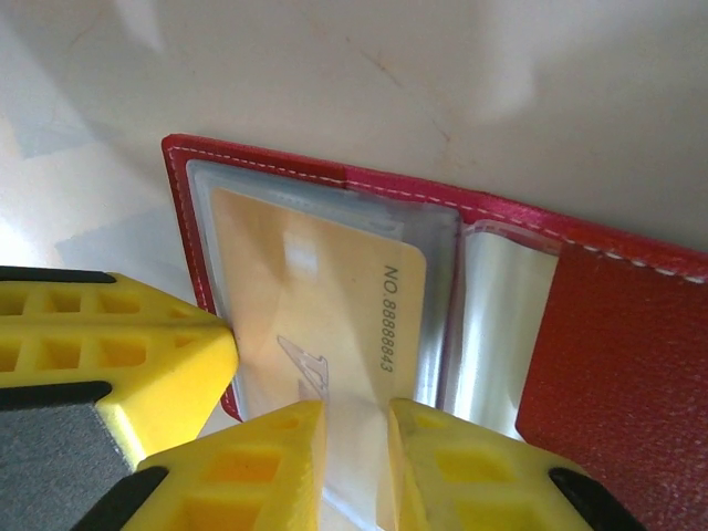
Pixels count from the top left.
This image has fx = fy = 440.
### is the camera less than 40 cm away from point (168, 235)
Yes

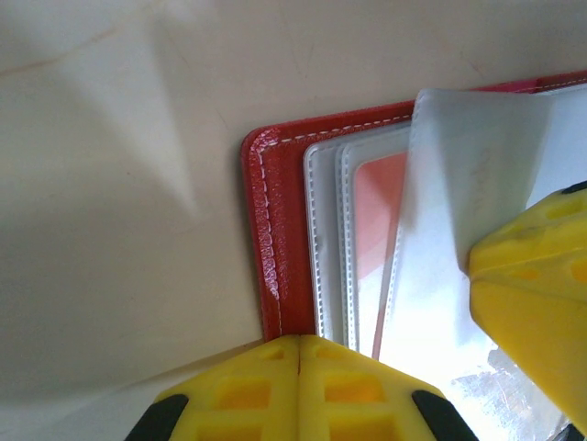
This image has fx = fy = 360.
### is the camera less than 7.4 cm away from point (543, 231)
No

